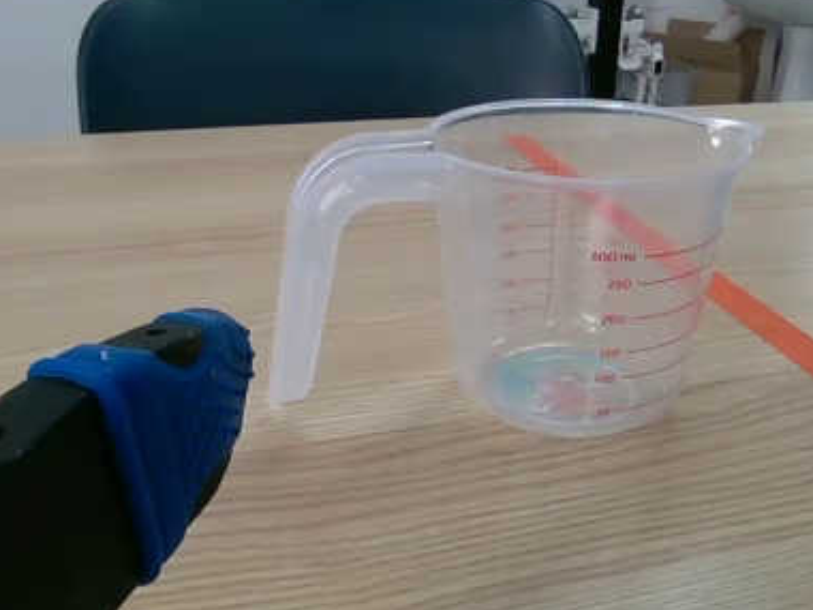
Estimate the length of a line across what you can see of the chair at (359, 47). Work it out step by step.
Actual size ≈ 42.7 cm
Edges: (77, 62), (577, 37)
Size in the image = √((577 − 77)² + (62 − 37)²) = 501 px
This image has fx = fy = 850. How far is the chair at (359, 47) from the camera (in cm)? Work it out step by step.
Depth = focal length × actual size ÷ size in the image = 850 × 42.7 ÷ 501 = 72.4 cm
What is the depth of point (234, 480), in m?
0.239
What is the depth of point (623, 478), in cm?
24.6
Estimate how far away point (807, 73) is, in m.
2.316
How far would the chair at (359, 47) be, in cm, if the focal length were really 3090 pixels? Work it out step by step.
Depth = focal length × actual size ÷ size in the image = 3090 × 42.7 ÷ 501 = 263.4 cm
